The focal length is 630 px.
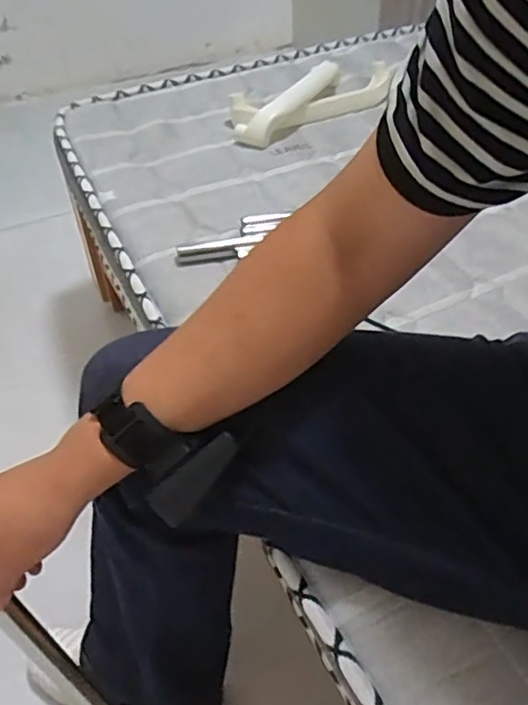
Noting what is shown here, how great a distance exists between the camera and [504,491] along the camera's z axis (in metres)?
0.42

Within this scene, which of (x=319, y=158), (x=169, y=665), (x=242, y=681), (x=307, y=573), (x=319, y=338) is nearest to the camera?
(x=319, y=338)

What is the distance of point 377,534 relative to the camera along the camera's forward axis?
1.388 feet

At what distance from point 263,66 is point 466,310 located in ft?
2.41

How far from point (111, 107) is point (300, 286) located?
0.80m

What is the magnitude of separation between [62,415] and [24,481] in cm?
78.2

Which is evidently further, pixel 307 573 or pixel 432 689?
pixel 307 573

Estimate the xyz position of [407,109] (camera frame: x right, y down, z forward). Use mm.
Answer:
(75, -127, 321)

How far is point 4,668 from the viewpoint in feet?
2.58

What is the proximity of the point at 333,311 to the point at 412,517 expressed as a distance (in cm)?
15.0

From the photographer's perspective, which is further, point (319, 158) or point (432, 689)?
point (319, 158)

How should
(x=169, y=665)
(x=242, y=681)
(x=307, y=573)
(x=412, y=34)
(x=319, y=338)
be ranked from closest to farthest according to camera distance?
(x=319, y=338)
(x=307, y=573)
(x=169, y=665)
(x=242, y=681)
(x=412, y=34)

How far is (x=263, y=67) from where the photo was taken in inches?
45.44

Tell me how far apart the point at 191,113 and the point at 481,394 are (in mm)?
779

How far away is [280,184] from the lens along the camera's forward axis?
864 mm

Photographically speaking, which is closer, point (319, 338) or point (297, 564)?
point (319, 338)

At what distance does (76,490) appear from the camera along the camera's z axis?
399 millimetres

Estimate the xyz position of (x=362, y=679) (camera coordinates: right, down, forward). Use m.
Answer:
(0.066, 0.217, 0.421)

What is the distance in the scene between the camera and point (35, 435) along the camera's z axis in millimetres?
1132

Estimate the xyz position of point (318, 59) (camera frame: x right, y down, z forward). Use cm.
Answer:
(10.5, -56.7, 118.8)

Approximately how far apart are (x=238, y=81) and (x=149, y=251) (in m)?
0.53

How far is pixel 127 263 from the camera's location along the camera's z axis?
735mm

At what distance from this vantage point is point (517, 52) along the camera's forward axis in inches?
10.73
